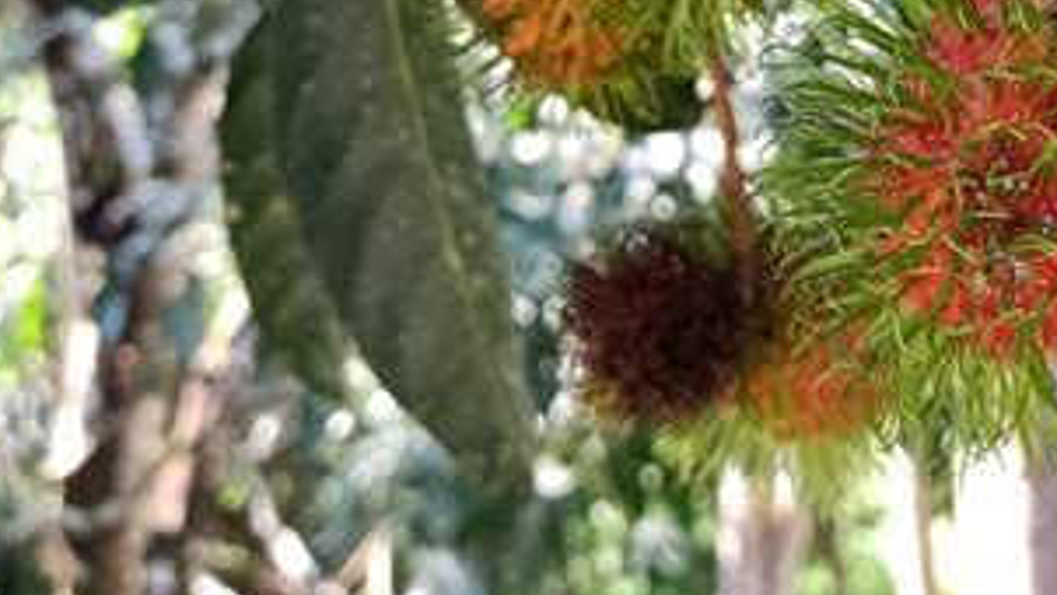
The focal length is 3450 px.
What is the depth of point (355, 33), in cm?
46.7
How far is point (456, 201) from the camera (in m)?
0.461
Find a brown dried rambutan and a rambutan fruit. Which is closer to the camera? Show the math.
Brown dried rambutan: at (659, 327), depth ≈ 43.6 cm
Rambutan fruit: at (1055, 162), depth ≈ 35.3 cm
Comparison: 35.3 < 43.6
Closer: rambutan fruit
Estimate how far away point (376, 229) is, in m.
0.459
